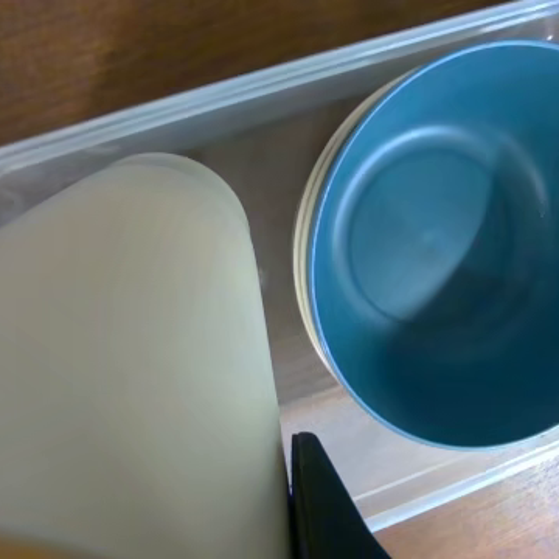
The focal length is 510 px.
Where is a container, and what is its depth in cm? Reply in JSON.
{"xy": [253, 123], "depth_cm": 26.2}
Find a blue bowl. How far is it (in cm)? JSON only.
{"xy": [496, 224], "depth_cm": 26.9}
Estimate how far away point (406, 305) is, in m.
0.27
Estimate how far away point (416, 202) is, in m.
0.26
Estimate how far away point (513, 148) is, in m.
0.25
